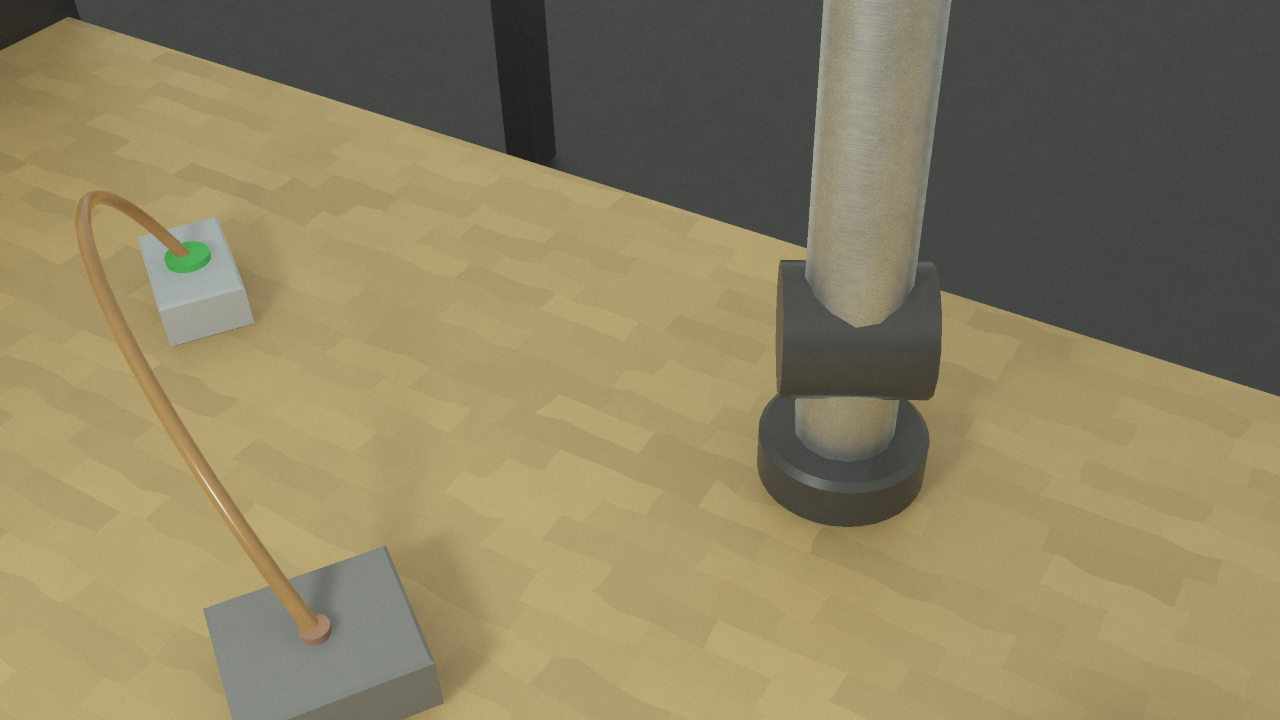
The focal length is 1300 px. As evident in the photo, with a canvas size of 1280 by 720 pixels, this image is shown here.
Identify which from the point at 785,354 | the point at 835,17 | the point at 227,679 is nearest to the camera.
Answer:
the point at 835,17

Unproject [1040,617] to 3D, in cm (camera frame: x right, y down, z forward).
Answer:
(20.8, 13.4, 67.7)

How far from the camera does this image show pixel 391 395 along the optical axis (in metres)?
0.821

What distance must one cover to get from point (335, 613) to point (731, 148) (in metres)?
1.929

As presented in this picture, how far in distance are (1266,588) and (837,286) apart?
0.284 metres

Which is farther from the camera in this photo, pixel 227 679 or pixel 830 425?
pixel 830 425

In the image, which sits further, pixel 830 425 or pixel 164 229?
pixel 164 229

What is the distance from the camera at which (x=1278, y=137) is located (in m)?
2.452

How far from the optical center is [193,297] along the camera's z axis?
0.848 m

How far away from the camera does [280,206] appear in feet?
3.239

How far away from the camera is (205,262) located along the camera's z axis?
2.867 ft

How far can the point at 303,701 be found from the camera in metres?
0.606

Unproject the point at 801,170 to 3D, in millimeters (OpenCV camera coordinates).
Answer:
(299, -350, 2407)

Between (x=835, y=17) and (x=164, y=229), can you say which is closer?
(x=835, y=17)

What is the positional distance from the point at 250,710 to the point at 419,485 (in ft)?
0.619

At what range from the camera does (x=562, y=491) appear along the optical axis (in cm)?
75.4

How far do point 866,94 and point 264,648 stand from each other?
0.386m

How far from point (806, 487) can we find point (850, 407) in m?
0.053

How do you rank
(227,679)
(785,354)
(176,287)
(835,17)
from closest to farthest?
(835,17) < (227,679) < (785,354) < (176,287)

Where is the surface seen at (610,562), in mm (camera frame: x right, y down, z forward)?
(-16, 111, 713)

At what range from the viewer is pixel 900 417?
74.4 centimetres

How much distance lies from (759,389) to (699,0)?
2.297m

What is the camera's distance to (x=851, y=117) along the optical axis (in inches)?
23.21
